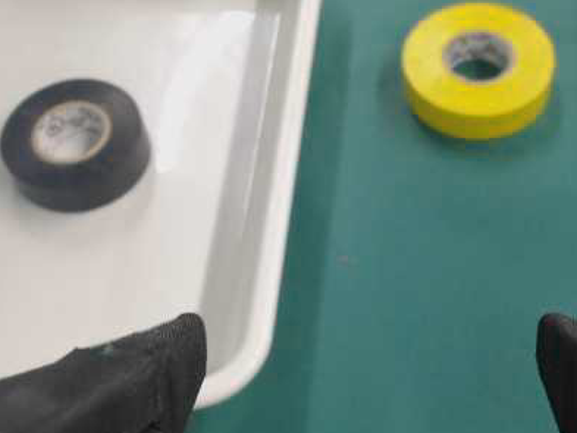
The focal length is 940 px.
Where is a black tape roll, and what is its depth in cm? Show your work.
Position in the image: (72, 144)
Opposite edges: (15, 176), (138, 114)
Apparent size = √((138 - 15)² + (176 - 114)²) = 138 px
Physical size ≈ 6.4 cm
Distance from the camera = focal length × physical size / apparent size = 940 × 6.4 / 138 = 43.6 cm
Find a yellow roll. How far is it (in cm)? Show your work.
Position in the image: (477, 107)
Opposite edges: (404, 71), (554, 71)
Apparent size = 554 - 404 = 150 px
Physical size ≈ 7.3 cm
Distance from the camera = focal length × physical size / apparent size = 940 × 7.3 / 150 = 45.7 cm
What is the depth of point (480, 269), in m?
0.423
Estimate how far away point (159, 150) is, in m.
0.461
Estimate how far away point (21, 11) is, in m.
0.513
